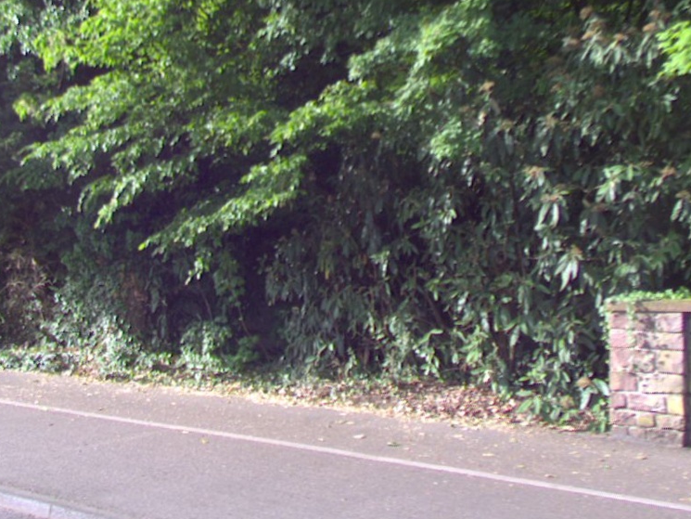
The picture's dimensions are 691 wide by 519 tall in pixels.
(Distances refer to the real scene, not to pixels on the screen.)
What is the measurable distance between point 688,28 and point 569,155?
1.63 metres

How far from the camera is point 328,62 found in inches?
419

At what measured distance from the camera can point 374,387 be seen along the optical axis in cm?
1006

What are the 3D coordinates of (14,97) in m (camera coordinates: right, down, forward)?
(-4.52, -2.15, 12.14)

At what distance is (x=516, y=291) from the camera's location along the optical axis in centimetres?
960

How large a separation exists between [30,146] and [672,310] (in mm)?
8328

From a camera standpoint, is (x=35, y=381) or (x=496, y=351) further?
(x=35, y=381)

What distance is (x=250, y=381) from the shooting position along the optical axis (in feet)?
36.5

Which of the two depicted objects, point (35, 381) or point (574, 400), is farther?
point (35, 381)

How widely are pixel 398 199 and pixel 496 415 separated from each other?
248cm

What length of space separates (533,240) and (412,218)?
1286 millimetres

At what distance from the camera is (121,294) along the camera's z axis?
12361mm

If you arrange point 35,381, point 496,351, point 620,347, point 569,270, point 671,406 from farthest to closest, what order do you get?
point 35,381
point 496,351
point 569,270
point 620,347
point 671,406

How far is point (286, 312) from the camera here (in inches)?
514

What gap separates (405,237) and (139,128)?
11.9 feet

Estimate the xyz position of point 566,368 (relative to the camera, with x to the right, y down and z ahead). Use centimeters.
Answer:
(210, 102, 940)

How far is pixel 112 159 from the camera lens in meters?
12.1

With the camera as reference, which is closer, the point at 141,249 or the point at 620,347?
the point at 620,347

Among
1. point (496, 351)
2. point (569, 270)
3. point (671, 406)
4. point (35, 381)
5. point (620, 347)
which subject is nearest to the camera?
point (671, 406)

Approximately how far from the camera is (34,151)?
1278 centimetres

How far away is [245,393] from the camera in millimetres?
10670

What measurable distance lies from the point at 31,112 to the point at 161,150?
2090 mm

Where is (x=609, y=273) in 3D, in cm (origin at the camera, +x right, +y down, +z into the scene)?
(237, 12, 888)
